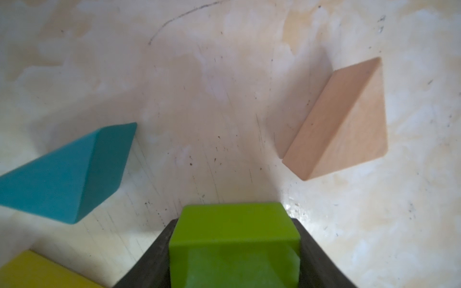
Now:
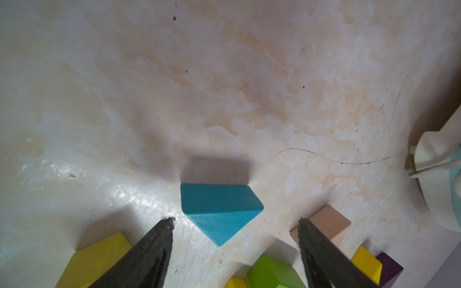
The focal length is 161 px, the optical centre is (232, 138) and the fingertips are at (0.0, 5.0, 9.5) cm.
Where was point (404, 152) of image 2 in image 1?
out of view
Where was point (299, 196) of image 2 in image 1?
[251, 92]
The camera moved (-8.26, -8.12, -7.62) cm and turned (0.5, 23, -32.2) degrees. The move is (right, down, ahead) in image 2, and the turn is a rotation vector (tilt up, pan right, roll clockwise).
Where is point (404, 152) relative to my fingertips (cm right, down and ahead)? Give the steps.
In image 1: out of view, so can't triangulate
Estimated depth ~ 21.7 cm
Right of the camera ~ 23.4 cm
Down from the camera ~ 1.8 cm
From the fingertips = (right, down, depth) - fingertips = (23.4, 1.8, 21.7) - (0.0, 5.0, 9.5) = (23.4, -3.2, 12.2) cm
Would the fingertips close on that exact spot? no
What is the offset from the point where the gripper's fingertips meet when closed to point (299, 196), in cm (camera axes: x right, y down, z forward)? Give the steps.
In image 1: (251, 92)
Lens distortion: small
With the camera's turn undone = (251, 92) rotated by (-0.5, -23, 32.2) degrees = (210, 93)
Parallax in y = 93 - 196 = -103 px
Pixels from centre = 93 - 138 = -45 px
Depth = (focal length * move down - pixels from centre * move ahead) / parallax = (161 * (-8.12) - (-45) * (-7.62)) / (-103) = (-1307.32 - 342.9) / (-103) = -1650.22 / (-103) = 16.0 cm
Right of the camera ~ 6.7 cm
Down from the camera ~ 5.5 cm
From the fingertips = (right, down, depth) - fingertips = (6.7, 5.5, 16.0) - (0.0, 5.0, 9.5) = (6.7, 0.5, 6.5) cm
Would the fingertips close on that exact spot? no
